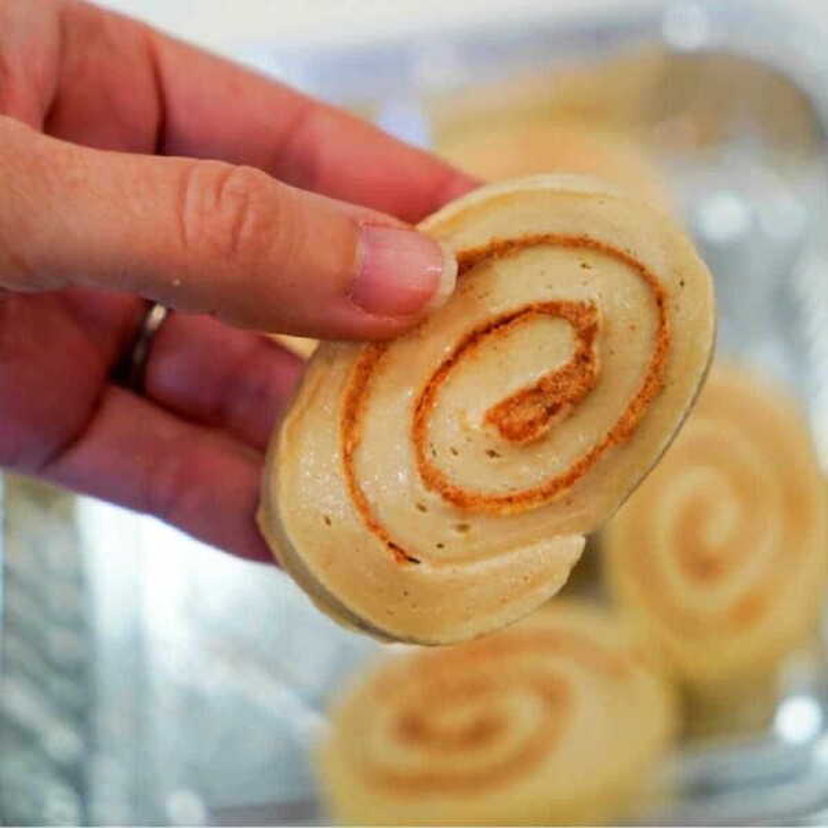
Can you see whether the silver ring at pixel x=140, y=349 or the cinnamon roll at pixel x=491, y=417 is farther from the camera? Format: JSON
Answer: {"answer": "silver ring"}
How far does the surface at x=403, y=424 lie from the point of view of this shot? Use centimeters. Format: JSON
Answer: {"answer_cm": 21.6}
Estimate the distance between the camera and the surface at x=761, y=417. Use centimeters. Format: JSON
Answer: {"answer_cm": 33.2}
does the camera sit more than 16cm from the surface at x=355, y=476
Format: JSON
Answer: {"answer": true}
